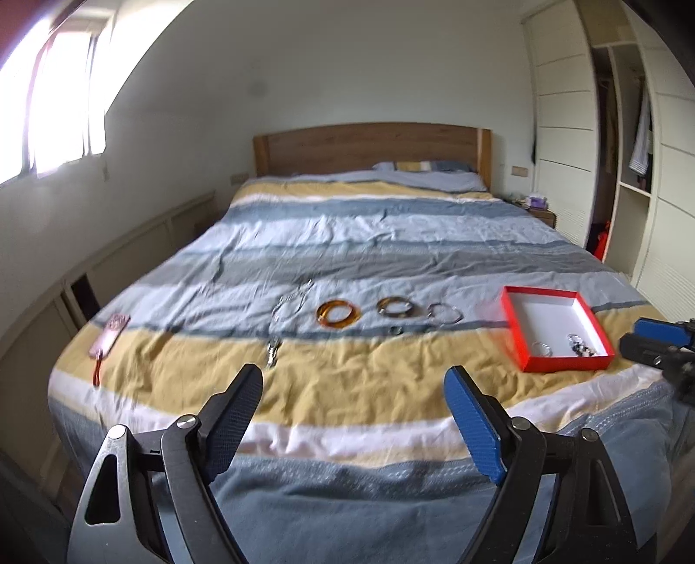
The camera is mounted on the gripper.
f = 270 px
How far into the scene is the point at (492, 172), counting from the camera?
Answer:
Somewhere near 72.7 inches.
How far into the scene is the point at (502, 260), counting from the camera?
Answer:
Somewhere near 27.5 inches.
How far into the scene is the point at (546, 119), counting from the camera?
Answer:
Somewhere near 54.6 inches.
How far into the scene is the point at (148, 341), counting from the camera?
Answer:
Somewhere near 16.9 inches.
